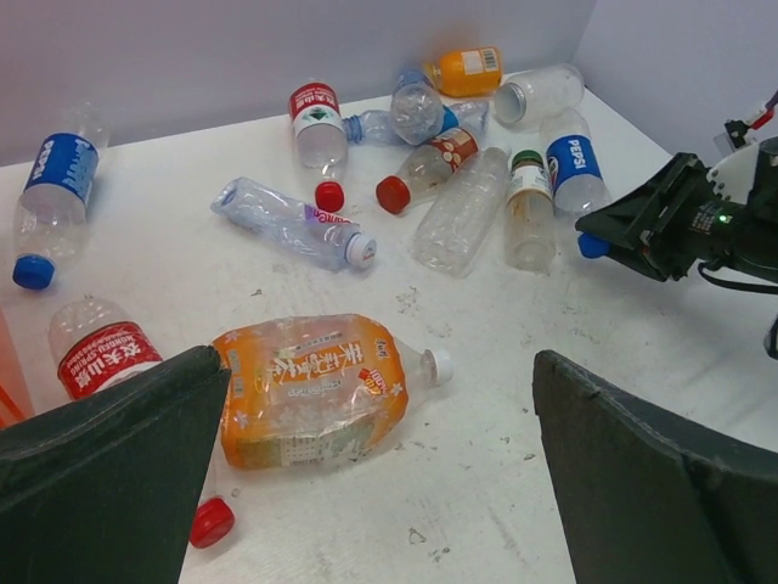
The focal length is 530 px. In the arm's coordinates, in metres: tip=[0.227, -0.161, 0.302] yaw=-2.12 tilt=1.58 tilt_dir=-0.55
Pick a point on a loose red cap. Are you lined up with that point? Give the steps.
Loose red cap: pixel (210, 522)
Going straight down, the gripper lands: below the picture
Gap right in the picture: about -0.081 m
Gap up in the picture: about 0.027 m
Picture right, in the arm's axes = (cos(yaw), sin(yaw)) = (cos(-2.12), sin(-2.12)) = (-0.522, -0.853)
Picture up, in the arm's axes = (-sin(yaw), cos(yaw)) = (0.853, -0.522)
Move = gap right * picture right + gap up * picture up = -0.081 * (-0.522, -0.853) + 0.027 * (0.853, -0.522) = (0.065, 0.055) m
New position = tip + move = (0.227, -0.161) + (0.065, 0.055) = (0.292, -0.106) m
Length of the move = sqrt(0.065^2 + 0.055^2) = 0.085 m
Lined up (within 0.02 m)? 0.085 >= 0.02, so no
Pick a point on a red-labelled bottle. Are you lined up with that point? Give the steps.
Red-labelled bottle: pixel (106, 353)
Going straight down, the gripper lands: below the picture
Gap right in the picture: about -0.184 m
Gap up in the picture: about 0.142 m
Picture right, in the arm's axes = (cos(yaw), sin(yaw)) = (cos(-2.12), sin(-2.12)) = (-0.522, -0.853)
Picture up, in the arm's axes = (-sin(yaw), cos(yaw)) = (0.853, -0.522)
Move = gap right * picture right + gap up * picture up = -0.184 * (-0.522, -0.853) + 0.142 * (0.853, -0.522) = (0.217, 0.083) m
New position = tip + move = (0.227, -0.161) + (0.217, 0.083) = (0.444, -0.078) m
Length of the move = sqrt(0.217^2 + 0.083^2) = 0.232 m
Lined up (within 0.02 m)? 0.232 >= 0.02, so no
